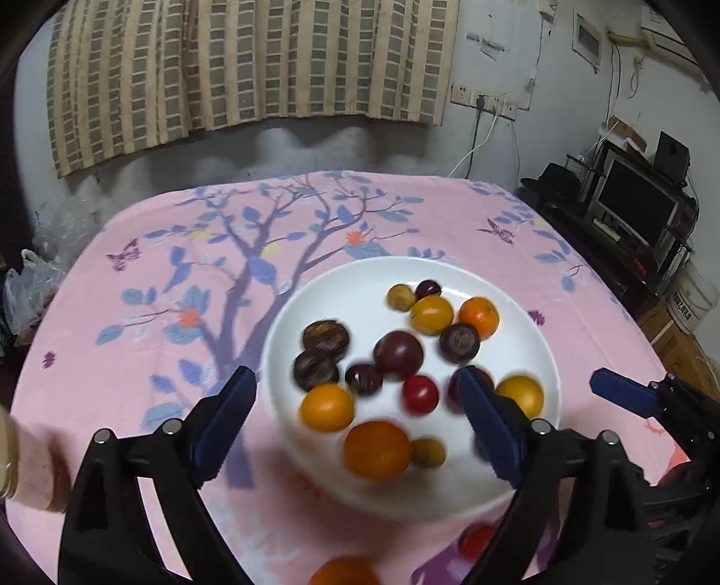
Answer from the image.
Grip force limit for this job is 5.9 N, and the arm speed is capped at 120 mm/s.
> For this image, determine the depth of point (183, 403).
Point (183, 403) sits about 188mm away.
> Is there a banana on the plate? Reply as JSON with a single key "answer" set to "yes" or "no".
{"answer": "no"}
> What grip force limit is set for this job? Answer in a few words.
5.9 N
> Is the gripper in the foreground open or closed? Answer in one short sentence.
The gripper is open.
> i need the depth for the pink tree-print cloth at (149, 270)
Around 289mm.
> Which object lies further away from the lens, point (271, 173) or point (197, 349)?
Point (271, 173).
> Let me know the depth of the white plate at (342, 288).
It's roughly 275mm from the lens.
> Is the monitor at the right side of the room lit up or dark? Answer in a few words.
It is dark.
